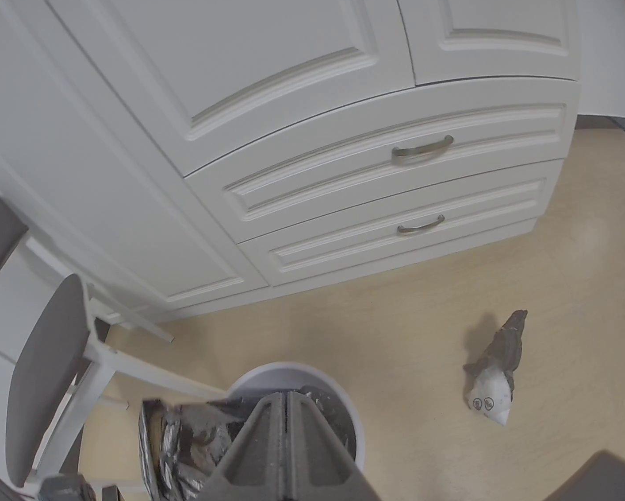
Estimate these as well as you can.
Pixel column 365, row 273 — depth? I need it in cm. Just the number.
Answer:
63.2
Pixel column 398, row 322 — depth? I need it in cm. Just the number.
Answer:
53.5
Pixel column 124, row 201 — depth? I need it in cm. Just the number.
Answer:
36.1
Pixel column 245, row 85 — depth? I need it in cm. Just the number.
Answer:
27.2
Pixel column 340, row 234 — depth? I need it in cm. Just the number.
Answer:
50.4
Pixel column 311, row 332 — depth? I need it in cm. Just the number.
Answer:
58.5
